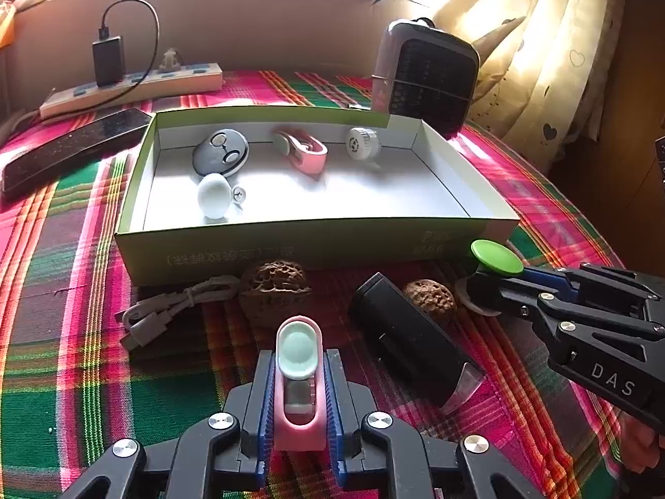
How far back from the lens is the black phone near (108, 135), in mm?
228 mm
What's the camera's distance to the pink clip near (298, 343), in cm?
11 cm
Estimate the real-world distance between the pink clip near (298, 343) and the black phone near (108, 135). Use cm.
26 cm
